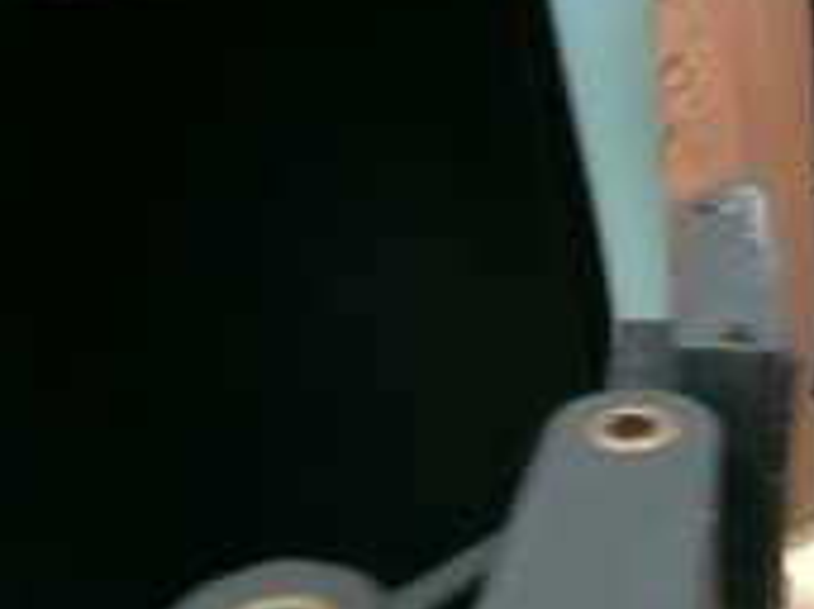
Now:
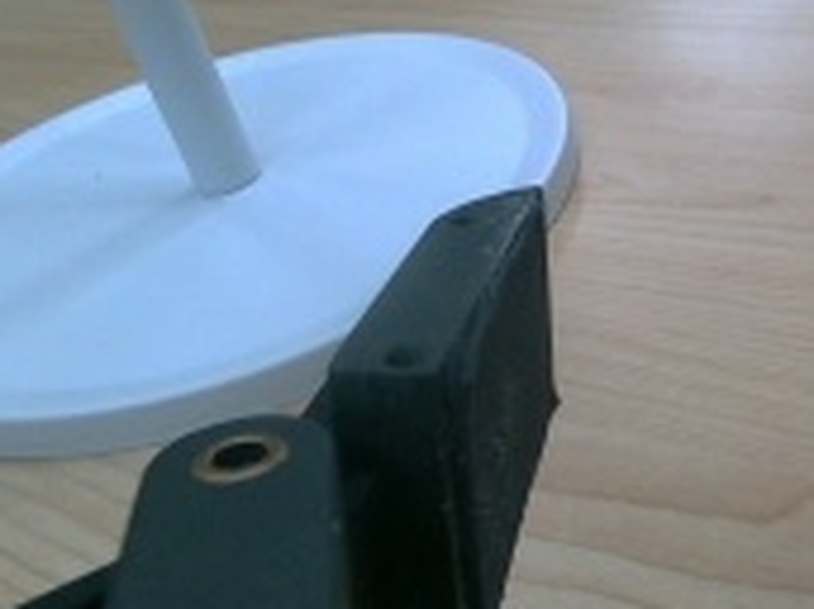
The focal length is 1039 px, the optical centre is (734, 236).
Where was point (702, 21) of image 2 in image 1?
out of view
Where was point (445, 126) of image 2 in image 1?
out of view
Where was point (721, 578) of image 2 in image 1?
out of view
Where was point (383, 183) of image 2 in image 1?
out of view
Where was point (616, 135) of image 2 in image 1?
out of view
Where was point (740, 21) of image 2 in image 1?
out of view
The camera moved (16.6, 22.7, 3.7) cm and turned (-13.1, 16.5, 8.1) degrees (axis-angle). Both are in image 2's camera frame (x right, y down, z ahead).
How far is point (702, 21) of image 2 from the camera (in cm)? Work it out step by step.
In image 1: out of view, so can't triangulate
Depth by eye ≈ 40.5 cm
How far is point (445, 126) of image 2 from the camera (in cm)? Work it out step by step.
In image 1: out of view, so can't triangulate
Depth by eye ≈ 32.8 cm
